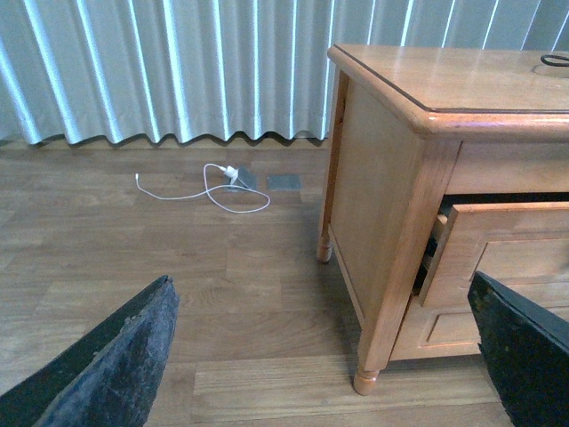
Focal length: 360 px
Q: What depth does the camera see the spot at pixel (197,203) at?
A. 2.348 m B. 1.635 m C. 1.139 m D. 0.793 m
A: C
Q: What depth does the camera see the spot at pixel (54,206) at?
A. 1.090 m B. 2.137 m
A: A
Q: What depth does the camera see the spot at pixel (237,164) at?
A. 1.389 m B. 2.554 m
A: A
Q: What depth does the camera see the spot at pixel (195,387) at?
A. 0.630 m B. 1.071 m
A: A
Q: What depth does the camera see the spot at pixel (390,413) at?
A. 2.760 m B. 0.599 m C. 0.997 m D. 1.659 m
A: B
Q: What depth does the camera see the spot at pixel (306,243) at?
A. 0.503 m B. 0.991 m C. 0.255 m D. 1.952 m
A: B
